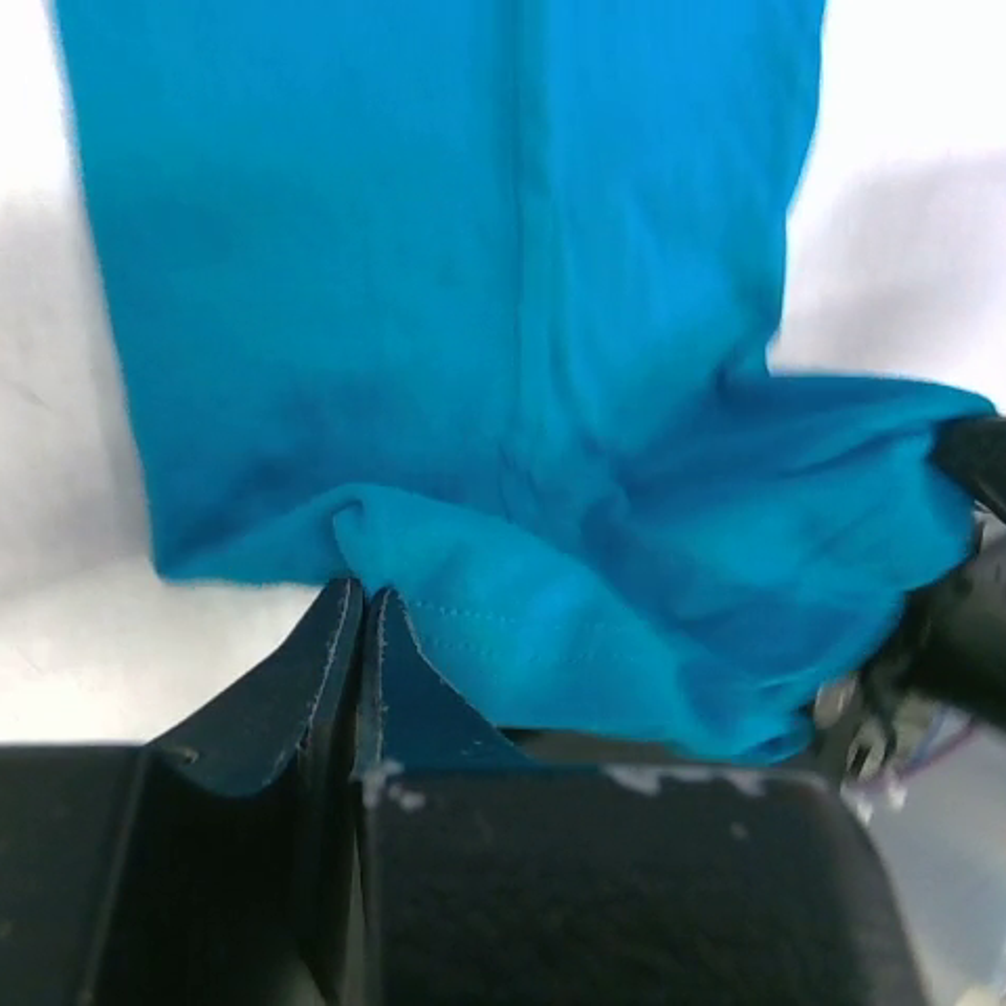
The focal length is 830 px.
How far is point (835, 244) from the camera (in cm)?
28.3
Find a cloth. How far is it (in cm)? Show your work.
Position in the image: (441, 260)
Endpoints: (126, 380), (885, 380)
Size in the image = 885 - 126 = 759 px
True size ≈ 19.3 cm
Depth = focal length × true size / size in the image = 830 × 19.3 / 759 = 21.1 cm
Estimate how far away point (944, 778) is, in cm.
49.7
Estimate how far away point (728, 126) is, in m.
0.236
